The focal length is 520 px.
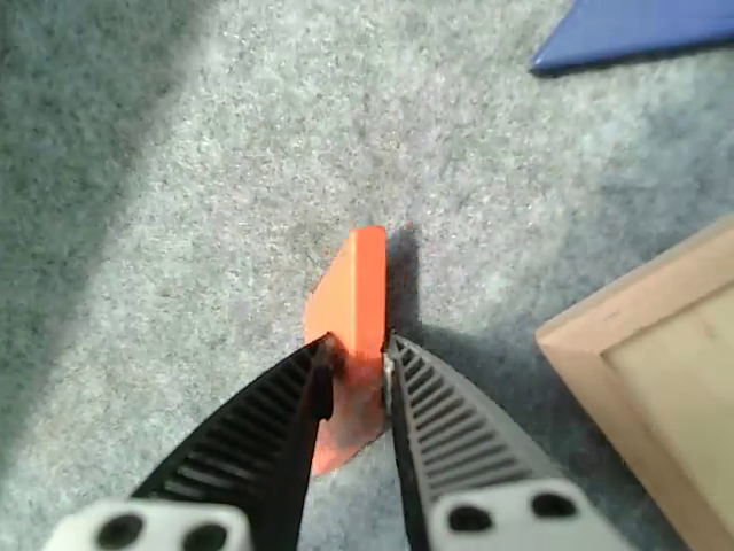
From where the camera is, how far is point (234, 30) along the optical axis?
3.23 inches

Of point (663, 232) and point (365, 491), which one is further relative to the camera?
point (365, 491)

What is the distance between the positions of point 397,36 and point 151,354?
0.247ft

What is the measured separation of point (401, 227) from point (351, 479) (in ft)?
0.181

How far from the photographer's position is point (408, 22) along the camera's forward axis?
7.8cm

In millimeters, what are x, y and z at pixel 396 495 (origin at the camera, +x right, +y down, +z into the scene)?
(6, 46, 109)

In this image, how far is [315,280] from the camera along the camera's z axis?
0.310ft

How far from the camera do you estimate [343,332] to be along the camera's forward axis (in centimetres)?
9.8

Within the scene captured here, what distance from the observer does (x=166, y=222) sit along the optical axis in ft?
0.310

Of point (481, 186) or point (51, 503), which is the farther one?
point (51, 503)

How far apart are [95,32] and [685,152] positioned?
95 millimetres

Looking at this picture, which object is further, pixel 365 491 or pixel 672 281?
pixel 365 491

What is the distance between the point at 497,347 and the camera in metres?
0.094

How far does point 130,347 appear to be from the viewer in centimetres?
10.5

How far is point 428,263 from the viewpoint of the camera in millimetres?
91

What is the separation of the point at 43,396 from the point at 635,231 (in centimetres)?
12.1

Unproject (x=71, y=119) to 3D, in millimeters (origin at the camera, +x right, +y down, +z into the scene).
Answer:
(-51, -27, 91)
